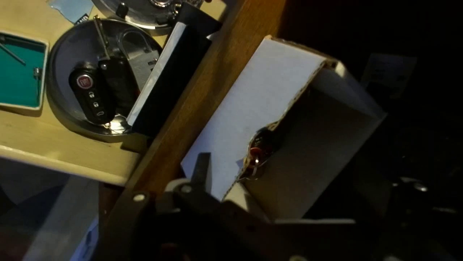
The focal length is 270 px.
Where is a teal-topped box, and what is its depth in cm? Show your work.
Location: (23, 50)
Edge pixels: (17, 107), (24, 36)
Size in pixels = √((24 - 17)² + (107 - 36)²) = 71 px
Real size ≈ 7.1 cm
Distance from the camera = focal length · real size / size in pixels = 270 · 7.1 / 71 = 27.0 cm
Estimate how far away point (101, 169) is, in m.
0.281
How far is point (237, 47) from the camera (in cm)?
21.5
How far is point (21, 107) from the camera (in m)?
0.268
